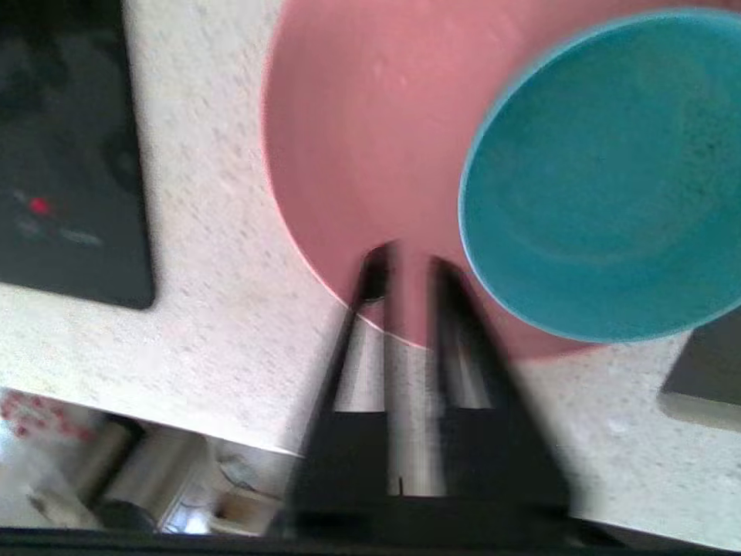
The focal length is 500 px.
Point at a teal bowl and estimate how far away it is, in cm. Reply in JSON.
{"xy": [646, 169], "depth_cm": 20.5}
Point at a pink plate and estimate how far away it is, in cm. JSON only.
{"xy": [343, 154], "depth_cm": 22.4}
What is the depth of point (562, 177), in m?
0.212
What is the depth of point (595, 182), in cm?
21.0
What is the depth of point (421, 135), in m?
0.217
